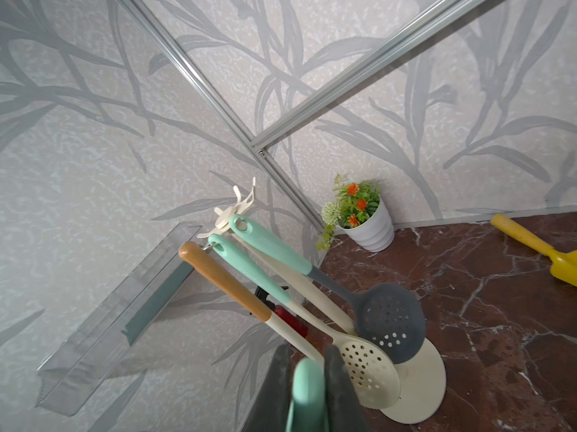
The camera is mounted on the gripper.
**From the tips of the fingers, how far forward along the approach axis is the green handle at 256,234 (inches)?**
5.7 inches

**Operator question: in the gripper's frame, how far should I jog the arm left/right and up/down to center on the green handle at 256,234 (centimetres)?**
left: 4.9 centimetres, down: 3.3 centimetres

